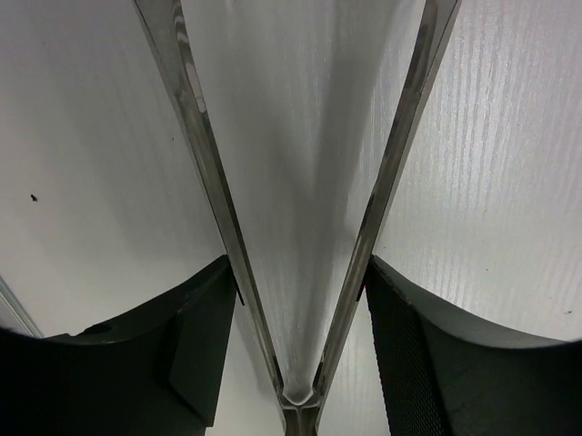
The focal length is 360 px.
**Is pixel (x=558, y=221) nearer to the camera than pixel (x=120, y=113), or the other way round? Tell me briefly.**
It looks like pixel (x=120, y=113) is nearer.

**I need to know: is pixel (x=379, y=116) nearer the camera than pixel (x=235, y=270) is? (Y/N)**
Y.

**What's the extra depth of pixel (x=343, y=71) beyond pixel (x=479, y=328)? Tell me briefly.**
Approximately 40 mm.

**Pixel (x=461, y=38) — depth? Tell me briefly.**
The camera is 113 mm from pixel (x=461, y=38).

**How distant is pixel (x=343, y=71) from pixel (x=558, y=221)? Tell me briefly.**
I get 116 mm.

